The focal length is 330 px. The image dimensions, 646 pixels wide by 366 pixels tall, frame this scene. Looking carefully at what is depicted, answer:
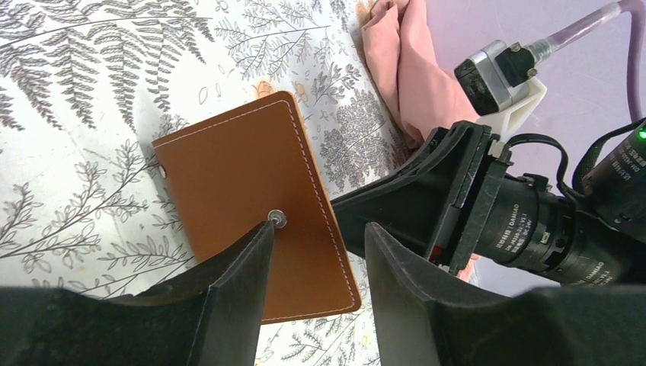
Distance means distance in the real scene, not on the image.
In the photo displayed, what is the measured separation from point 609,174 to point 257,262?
197mm

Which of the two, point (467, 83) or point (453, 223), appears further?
point (467, 83)

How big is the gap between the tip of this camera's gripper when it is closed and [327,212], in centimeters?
0.8

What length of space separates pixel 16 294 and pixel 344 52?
0.360m

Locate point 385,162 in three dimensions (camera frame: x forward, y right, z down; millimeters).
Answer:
(394, 73, -29)

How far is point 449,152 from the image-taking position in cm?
19.3

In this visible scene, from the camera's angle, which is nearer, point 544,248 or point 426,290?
point 426,290

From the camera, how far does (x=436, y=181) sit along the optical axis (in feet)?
0.640

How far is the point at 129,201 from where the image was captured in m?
0.157

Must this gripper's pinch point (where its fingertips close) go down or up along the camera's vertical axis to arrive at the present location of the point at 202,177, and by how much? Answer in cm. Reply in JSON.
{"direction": "up", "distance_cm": 2.3}

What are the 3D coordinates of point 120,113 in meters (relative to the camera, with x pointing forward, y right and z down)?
(0.160, -0.100, -0.036)

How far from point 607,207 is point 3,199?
28.6 centimetres

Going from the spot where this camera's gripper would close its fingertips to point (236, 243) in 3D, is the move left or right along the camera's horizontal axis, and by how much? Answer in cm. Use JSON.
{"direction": "left", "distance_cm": 2.8}

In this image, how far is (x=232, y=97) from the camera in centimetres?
21.9

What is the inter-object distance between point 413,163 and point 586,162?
0.105 meters

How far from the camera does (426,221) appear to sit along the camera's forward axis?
0.203 metres

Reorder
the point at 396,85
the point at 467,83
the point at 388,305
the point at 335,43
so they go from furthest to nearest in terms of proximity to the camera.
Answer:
1. the point at 396,85
2. the point at 335,43
3. the point at 467,83
4. the point at 388,305

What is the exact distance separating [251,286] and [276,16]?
23.8 centimetres

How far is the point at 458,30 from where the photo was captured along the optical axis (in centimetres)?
49.9

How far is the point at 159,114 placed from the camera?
17.6 centimetres

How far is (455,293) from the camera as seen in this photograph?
7.1 cm

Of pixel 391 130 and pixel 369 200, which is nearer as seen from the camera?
pixel 369 200

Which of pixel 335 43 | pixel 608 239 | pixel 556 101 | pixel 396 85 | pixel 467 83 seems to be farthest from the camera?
pixel 556 101

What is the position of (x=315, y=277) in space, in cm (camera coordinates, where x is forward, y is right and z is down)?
(15.4, -0.4, 4.3)

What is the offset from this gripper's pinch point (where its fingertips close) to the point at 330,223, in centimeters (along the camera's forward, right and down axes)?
(0.1, 0.5, -0.2)

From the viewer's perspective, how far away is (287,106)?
0.141 m

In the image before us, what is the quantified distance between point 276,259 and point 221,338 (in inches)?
3.17
